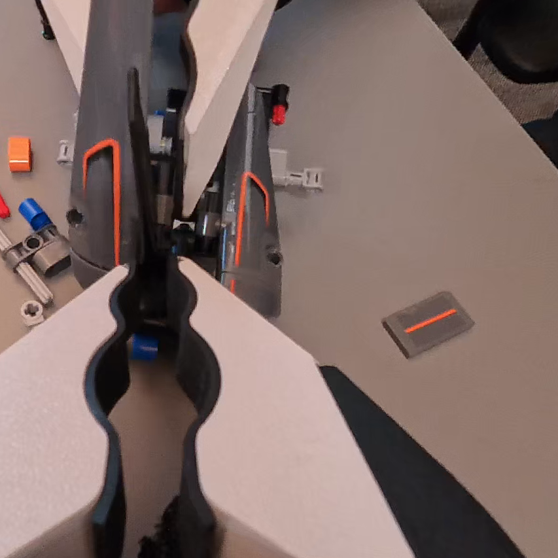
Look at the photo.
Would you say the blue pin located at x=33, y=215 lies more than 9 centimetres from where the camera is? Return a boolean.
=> true
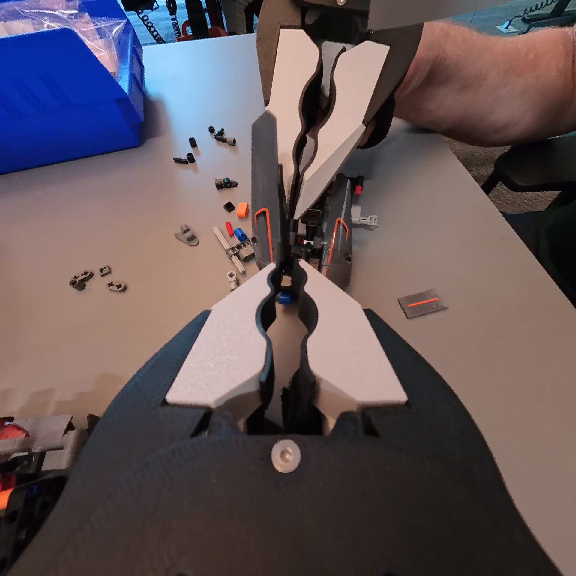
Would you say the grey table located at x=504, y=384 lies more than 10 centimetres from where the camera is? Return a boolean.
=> true
